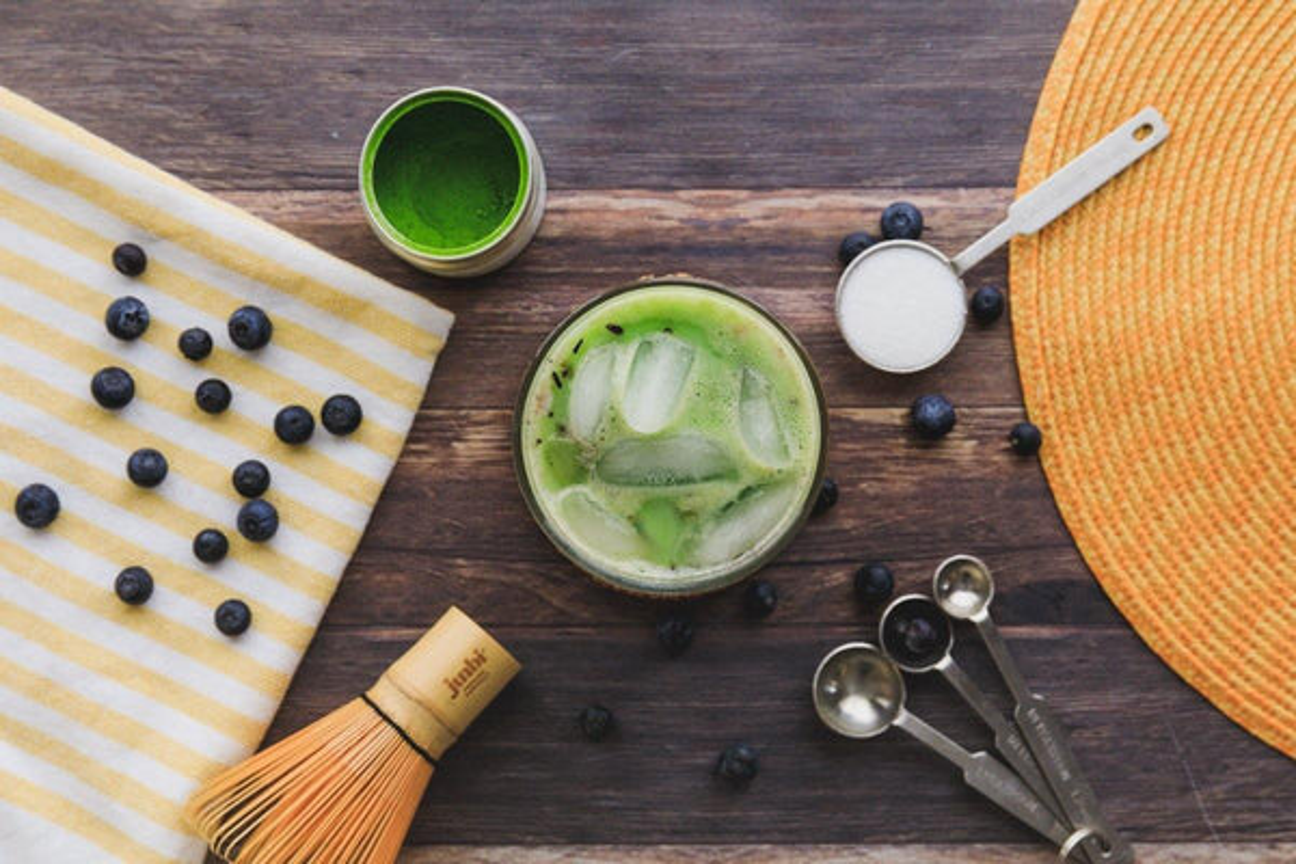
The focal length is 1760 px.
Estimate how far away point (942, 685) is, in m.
0.568
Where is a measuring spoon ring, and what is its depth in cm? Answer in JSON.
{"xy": [882, 707], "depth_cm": 56.1}
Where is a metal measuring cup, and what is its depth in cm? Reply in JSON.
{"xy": [932, 286], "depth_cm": 55.9}
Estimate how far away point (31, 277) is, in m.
0.563
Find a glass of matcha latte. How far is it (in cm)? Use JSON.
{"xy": [670, 437], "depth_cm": 50.2}
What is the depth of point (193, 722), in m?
0.560
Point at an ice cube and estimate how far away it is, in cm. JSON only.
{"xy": [666, 461], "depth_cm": 50.4}
